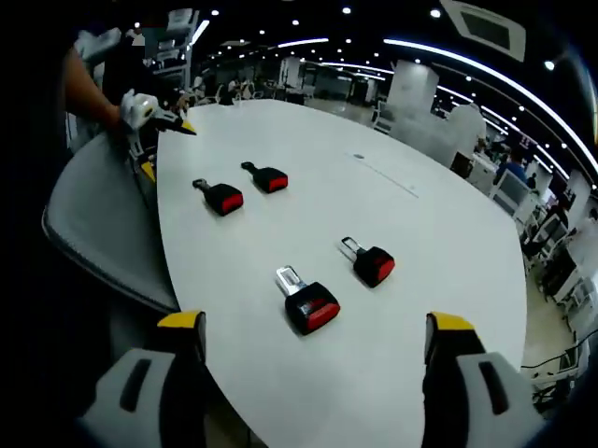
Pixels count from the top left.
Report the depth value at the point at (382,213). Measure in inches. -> I'd say 15.5 in.
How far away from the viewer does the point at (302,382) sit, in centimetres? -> Estimated at 15.7 cm.
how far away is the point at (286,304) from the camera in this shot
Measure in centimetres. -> 21.0 cm from the camera.
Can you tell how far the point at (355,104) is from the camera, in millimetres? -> Approximately 3810 mm.
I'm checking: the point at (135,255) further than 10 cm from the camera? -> Yes.
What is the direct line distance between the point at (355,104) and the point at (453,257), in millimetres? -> That's roughly 4643 mm.
